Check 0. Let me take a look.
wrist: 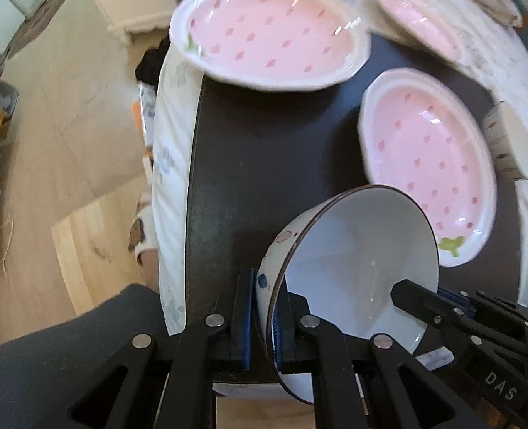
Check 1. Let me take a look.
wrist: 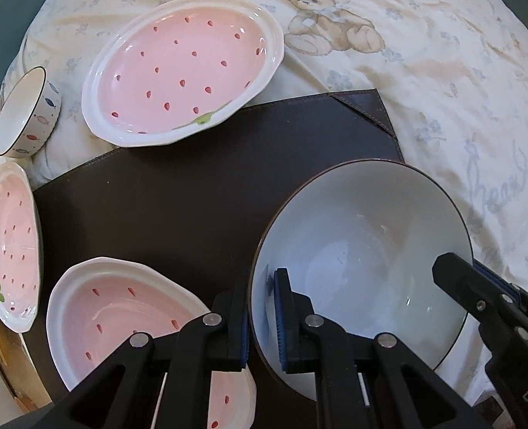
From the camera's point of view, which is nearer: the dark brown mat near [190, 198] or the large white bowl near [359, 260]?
The large white bowl.

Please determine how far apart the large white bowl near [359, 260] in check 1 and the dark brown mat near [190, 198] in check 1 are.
12.7 cm.

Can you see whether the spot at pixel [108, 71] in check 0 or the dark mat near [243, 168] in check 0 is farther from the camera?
The spot at pixel [108, 71] in check 0.

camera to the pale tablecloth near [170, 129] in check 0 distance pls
19.4 cm.

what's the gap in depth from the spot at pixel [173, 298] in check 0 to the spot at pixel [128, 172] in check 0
45.3 cm.

